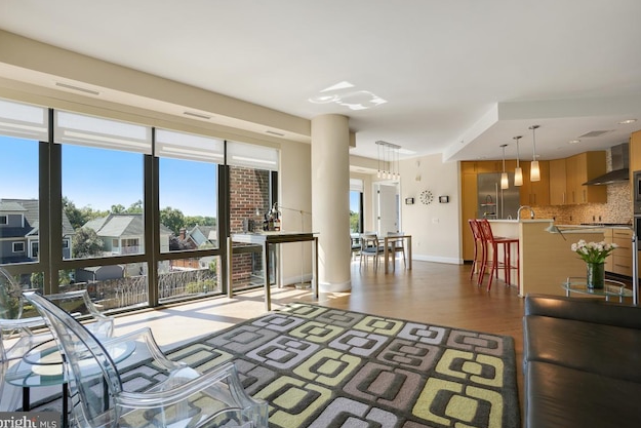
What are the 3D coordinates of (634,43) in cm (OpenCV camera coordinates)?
(301, -163, 306)

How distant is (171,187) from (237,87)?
66.5 inches

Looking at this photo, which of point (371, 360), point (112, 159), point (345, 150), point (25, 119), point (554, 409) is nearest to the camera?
point (554, 409)

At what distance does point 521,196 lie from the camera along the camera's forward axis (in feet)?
25.6

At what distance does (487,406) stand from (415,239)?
277 inches

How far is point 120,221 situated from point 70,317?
3354 mm

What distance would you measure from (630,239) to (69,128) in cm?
859

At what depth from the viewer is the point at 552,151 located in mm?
6832

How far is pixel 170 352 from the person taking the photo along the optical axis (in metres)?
2.75

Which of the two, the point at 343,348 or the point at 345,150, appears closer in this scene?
the point at 343,348

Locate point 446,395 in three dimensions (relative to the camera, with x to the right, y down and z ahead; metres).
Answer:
(0.81, 1.17, 2.02)

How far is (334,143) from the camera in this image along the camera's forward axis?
5147 mm

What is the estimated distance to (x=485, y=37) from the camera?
294 centimetres

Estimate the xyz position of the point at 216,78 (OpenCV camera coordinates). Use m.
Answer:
(-1.25, -1.63, 3.79)

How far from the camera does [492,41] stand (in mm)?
3009

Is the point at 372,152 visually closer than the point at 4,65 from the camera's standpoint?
No

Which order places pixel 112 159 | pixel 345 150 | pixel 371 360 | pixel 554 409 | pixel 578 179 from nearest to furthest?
pixel 554 409, pixel 371 360, pixel 112 159, pixel 345 150, pixel 578 179

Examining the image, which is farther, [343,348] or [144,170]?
[144,170]

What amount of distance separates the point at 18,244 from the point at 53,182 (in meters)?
0.74

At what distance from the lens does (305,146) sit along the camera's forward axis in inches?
240

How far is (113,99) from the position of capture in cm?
369

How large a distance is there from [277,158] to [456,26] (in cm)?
362

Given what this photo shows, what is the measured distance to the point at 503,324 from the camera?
3380 millimetres
